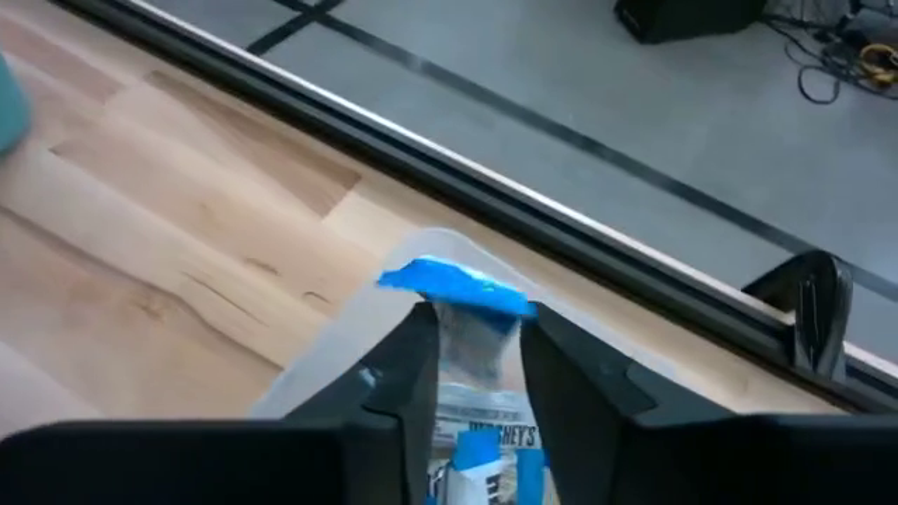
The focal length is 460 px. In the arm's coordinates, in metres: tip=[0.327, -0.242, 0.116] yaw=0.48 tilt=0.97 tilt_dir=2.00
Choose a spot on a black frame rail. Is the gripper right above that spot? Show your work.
Black frame rail: at (675, 295)
Where the gripper would land: (453, 429)
Gap right in the picture ≈ 0.122 m
Gap up in the picture ≈ 0.074 m
Picture right, in the arm's axes = (cos(yaw), sin(yaw)) = (cos(0.48), sin(0.48)) = (0.887, 0.462)
Picture up, in the arm's axes = (-sin(yaw), cos(yaw)) = (-0.462, 0.887)
Move = gap right × picture right + gap up × picture up = 0.122 × (0.887, 0.462) + 0.074 × (-0.462, 0.887) = (0.074, 0.122) m
New position = tip + move = (0.327, -0.242) + (0.074, 0.122) = (0.401, -0.120) m
Distance to move = √(0.074² + 0.122²) = 0.143 m
Lined up (within 0.02 m)? 0.143 ≥ 0.02, so no
